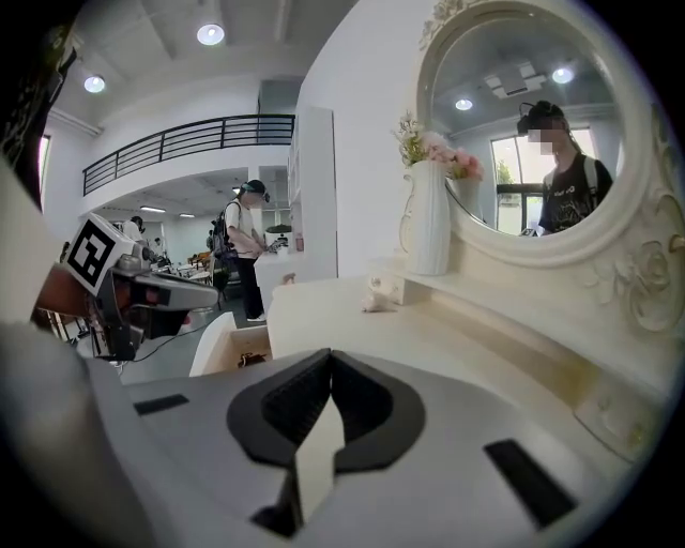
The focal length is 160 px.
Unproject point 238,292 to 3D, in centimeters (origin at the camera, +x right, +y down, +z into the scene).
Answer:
(-150.6, 29.9, 224.8)

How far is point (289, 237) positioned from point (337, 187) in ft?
5.157

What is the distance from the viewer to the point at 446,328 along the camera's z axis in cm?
27.5

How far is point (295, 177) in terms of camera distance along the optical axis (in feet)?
4.039

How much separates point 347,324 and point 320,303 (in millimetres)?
126

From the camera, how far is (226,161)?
2.485m

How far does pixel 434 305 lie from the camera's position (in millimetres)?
364

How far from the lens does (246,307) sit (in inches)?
62.01

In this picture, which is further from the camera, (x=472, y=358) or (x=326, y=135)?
(x=326, y=135)

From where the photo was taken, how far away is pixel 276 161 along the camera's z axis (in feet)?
9.135

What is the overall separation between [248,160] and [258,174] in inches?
15.38

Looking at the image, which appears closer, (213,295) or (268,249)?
(213,295)

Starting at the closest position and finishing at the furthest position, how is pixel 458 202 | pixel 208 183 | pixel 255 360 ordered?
pixel 458 202, pixel 255 360, pixel 208 183

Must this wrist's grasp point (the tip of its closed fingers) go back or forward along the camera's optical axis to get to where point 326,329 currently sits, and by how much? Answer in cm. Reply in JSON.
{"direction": "forward", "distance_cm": 20.9}

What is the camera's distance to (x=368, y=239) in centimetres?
76.1

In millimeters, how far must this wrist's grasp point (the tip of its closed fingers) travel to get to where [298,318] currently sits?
268

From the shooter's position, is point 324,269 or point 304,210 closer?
point 304,210

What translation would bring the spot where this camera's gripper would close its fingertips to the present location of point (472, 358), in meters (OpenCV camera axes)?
(0.220, 0.080, 0.085)

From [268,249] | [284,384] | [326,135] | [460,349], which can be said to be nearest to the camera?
[284,384]

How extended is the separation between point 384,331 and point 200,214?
493.9 centimetres

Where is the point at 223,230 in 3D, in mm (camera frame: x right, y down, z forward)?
(-966, -364, 1193)

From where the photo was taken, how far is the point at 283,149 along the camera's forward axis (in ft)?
9.038

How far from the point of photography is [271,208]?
3275 mm

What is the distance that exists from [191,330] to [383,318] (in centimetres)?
215.6

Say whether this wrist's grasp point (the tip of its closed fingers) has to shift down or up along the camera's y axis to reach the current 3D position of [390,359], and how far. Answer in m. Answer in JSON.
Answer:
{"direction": "down", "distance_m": 0.079}

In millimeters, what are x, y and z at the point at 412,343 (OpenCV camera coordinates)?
(132, 121, 252)

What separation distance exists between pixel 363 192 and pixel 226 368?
0.861 metres
